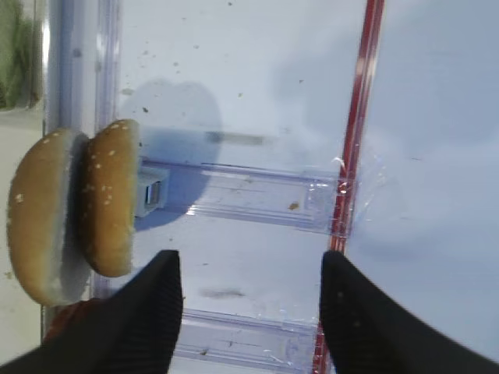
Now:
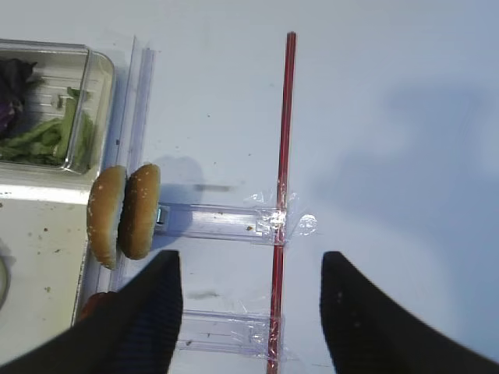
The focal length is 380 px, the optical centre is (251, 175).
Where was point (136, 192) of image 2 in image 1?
[94, 191]
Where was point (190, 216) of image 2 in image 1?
[201, 183]
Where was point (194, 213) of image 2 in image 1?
[207, 180]
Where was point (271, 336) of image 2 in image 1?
[317, 350]
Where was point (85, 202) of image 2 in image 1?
hidden
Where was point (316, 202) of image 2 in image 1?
[407, 171]
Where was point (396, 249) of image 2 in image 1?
out of view
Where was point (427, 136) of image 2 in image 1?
out of view
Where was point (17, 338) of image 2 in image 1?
out of view
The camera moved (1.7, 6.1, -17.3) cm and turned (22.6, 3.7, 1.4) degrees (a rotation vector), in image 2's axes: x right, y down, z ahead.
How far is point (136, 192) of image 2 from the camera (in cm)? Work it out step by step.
Match in image 1: (94, 191)
Lens distortion: small
Corrected for the turn = (94, 191) rotated by (-22.6, -3.7, -1.4) degrees = (48, 361)
Parallax in y = 361 - 192 = 169 px
Pixels from centre = 361 - 175 = 186 px
Depth = (focal length × move down - pixels from centre × move ahead) / parallax = (380 × 6.1 - 186 × (-17.3)) / 169 = (2318 - (-3217.8)) / 169 = 5535.8 / 169 = 32.8 cm
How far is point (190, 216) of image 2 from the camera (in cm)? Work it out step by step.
Match in image 1: (201, 183)
Lens distortion: small
Corrected for the turn = (201, 183) rotated by (-22.6, -3.7, -1.4) degrees = (172, 345)
Parallax in y = 345 - 216 = 129 px
Pixels from centre = 345 - 175 = 170 px
Depth = (focal length × move down - pixels from centre × move ahead) / parallax = (380 × 6.1 - 170 × (-17.3)) / 129 = (2318 - (-2941)) / 129 = 5259 / 129 = 40.8 cm
